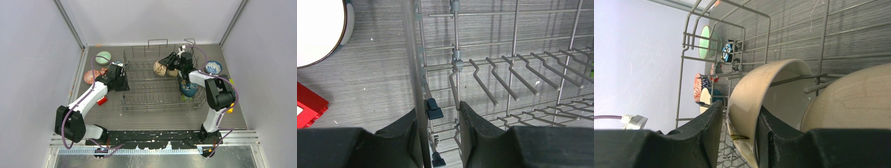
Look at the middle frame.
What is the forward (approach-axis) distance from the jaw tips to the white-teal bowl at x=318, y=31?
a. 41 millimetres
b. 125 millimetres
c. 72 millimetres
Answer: a. 41 millimetres
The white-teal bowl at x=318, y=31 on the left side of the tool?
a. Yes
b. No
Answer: a. Yes
